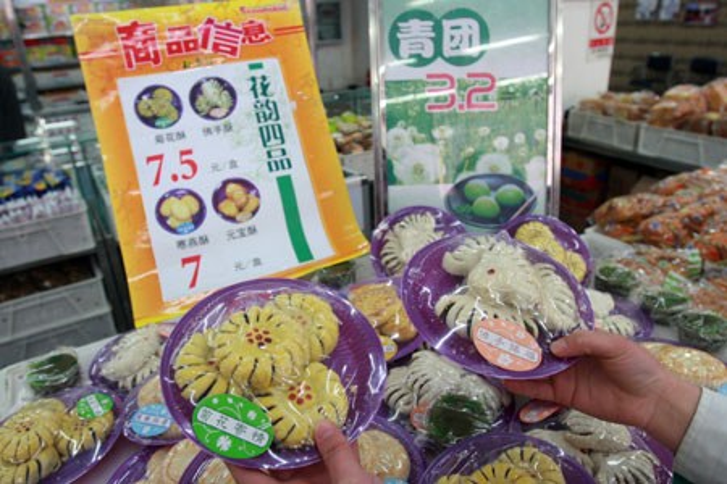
> Let me know the depth of the purple plastic tray near [343, 360]. Answer in inches.
20.8 inches
> In this picture, how far from the camera is the round pastry near [260, 349] (inches)?
18.9 inches
> Guess how far point [440, 329] is from the lens. Answer in inches.
22.3 inches
> Where along the depth axis is point [144, 208], counting from the camera (inches)?
22.7 inches
> What's the distance to point [154, 36] from the camera position (inches)?
22.7 inches
> how far is the round pastry near [260, 349] from the purple plastic tray near [343, 360] in real life
Answer in inches.
3.2 inches
